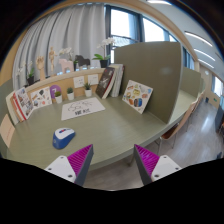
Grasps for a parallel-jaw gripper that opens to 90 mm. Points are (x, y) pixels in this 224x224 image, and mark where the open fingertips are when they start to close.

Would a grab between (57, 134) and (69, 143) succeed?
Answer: Yes

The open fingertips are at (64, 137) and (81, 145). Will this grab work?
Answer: No

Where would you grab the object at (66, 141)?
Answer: [[52, 139], [67, 146]]

